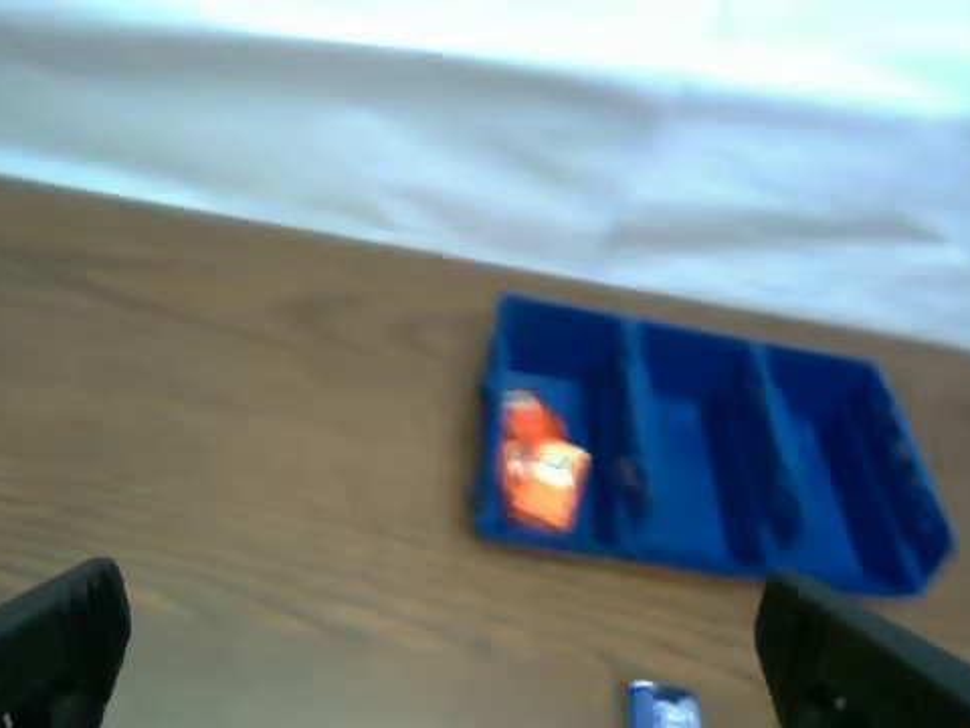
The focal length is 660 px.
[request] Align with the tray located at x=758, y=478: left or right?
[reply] right
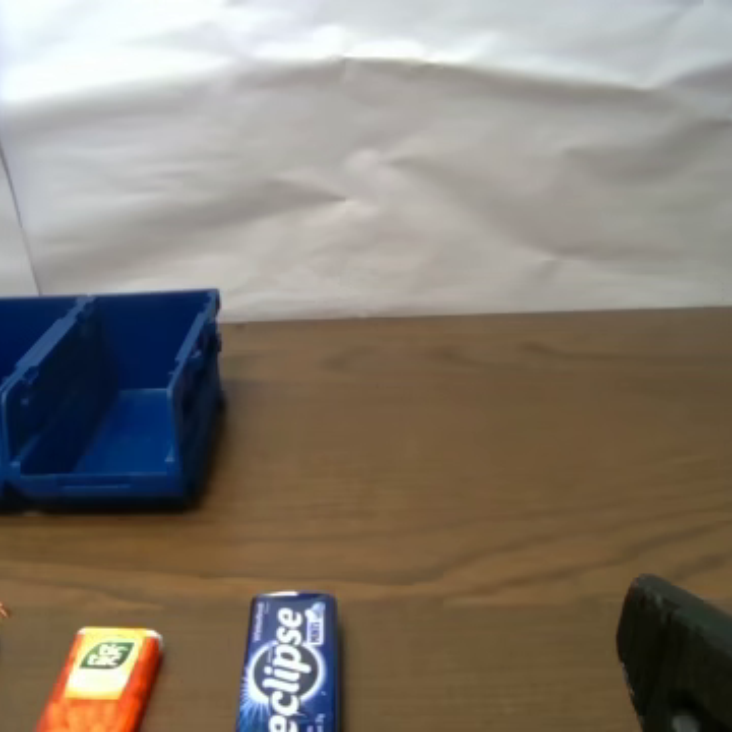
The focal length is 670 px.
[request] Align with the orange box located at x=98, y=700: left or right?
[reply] left
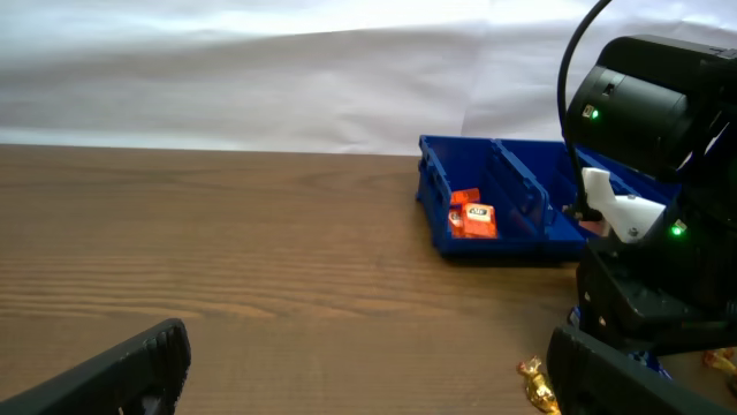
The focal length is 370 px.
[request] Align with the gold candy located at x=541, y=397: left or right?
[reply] right
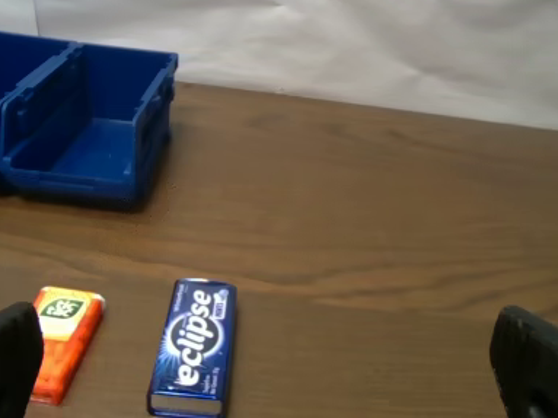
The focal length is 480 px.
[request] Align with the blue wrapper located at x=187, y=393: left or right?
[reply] left
